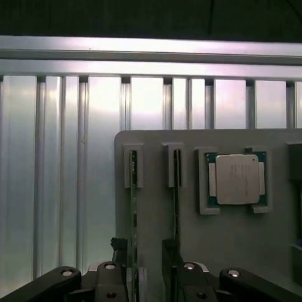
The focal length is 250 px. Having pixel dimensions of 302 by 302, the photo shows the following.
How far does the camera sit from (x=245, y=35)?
45.49 inches

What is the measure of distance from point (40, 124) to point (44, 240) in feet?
0.35

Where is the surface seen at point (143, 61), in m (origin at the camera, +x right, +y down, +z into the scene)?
(-0.008, -0.086, 0.239)

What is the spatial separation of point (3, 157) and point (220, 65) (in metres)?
0.22

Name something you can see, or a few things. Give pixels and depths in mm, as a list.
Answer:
- grey tray [228,252]: 228 mm
- processor [237,179]: 218 mm
- ram [133,189]: 206 mm

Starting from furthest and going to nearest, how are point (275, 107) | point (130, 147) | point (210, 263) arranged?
point (275, 107) → point (210, 263) → point (130, 147)

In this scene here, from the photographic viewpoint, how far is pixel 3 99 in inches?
8.77

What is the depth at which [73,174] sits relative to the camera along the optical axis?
0.23m

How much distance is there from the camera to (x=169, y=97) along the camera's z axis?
0.788ft

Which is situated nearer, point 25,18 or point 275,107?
point 275,107

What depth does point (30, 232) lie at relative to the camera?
219mm

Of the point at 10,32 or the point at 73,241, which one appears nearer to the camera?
the point at 73,241

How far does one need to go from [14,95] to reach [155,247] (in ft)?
0.63

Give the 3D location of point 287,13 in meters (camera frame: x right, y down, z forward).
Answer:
(0.628, -0.636, 1.190)

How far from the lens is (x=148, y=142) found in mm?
226

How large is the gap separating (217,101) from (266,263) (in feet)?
0.51

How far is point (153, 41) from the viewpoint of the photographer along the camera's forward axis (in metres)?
0.24

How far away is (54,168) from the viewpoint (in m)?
0.22
